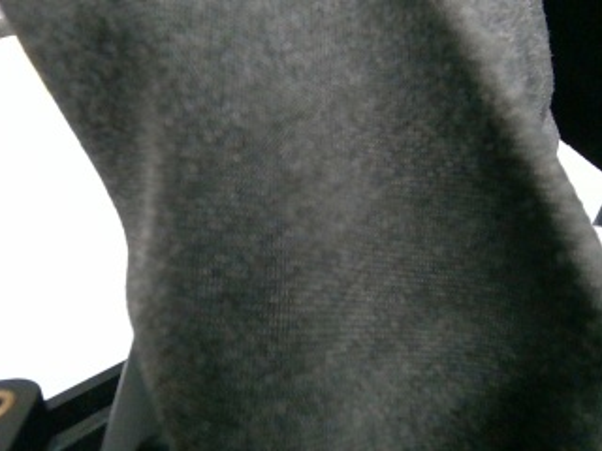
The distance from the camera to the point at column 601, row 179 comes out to 14.6 inches.
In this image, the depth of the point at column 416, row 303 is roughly 2.3 inches.
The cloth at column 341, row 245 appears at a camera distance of 2.3 inches.
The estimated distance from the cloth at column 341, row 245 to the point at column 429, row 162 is 0.7 inches.
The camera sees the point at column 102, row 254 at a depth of 9.4 inches.
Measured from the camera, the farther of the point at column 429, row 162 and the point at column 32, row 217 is the point at column 32, row 217.
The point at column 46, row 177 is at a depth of 10.1 inches.
